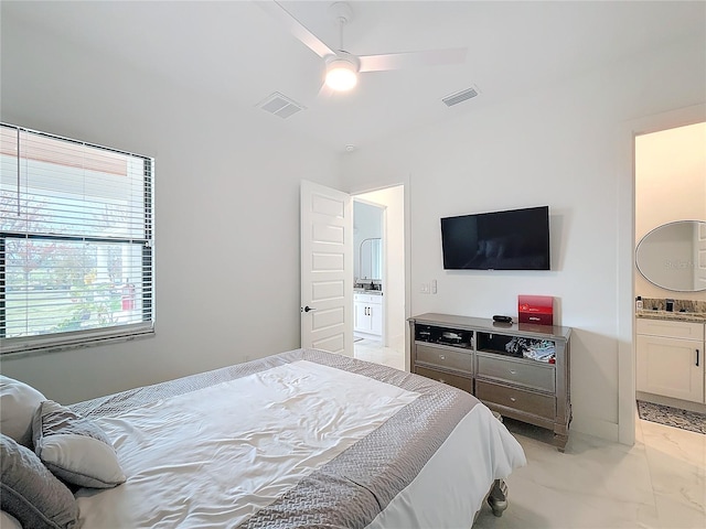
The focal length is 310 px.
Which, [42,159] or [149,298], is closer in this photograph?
[42,159]

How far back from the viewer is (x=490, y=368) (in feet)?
8.31

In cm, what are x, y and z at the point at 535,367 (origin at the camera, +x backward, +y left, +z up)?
(-233, -137, -78)

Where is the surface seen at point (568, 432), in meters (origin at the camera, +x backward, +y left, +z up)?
(-2.44, -1.70, -1.32)

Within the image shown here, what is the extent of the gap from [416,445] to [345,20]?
2.23 meters

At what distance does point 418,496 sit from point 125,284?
2393 millimetres

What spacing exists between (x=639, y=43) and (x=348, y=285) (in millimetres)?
3280

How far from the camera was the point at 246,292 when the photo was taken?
9.95 ft

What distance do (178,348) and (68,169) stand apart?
1486 mm

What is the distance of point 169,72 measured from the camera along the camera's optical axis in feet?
7.82

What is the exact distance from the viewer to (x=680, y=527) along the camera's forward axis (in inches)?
61.9

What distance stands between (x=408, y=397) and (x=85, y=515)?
1.23 meters

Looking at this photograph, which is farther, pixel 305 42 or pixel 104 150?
pixel 104 150

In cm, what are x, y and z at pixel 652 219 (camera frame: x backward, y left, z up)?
(-333, -321, 48)

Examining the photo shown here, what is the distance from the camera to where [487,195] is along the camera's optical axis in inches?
117

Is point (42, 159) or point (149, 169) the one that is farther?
point (149, 169)

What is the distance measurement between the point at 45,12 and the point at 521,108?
136 inches

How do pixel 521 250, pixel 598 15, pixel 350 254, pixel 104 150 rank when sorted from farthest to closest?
pixel 350 254 → pixel 521 250 → pixel 104 150 → pixel 598 15

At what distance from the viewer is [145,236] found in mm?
2416

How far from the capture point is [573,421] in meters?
2.52

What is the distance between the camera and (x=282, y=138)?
3354 mm

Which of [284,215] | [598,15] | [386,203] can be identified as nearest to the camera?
[598,15]

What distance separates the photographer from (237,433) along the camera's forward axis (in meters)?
1.23
